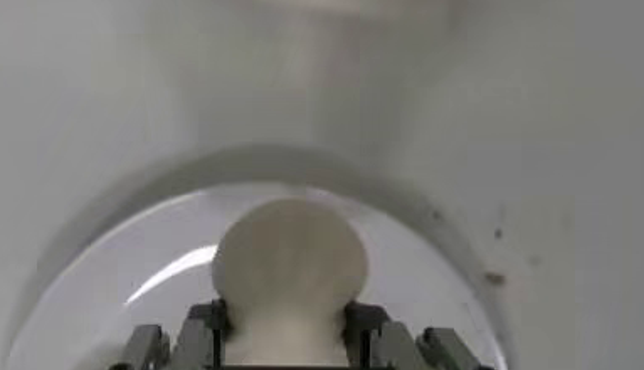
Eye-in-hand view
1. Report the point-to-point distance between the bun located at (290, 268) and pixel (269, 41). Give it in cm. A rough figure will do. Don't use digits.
eighteen centimetres
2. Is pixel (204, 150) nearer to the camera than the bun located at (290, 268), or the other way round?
the bun located at (290, 268)
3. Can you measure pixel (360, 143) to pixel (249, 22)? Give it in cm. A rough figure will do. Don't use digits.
eleven centimetres
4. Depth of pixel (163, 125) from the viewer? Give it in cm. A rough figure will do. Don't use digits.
thirty-four centimetres
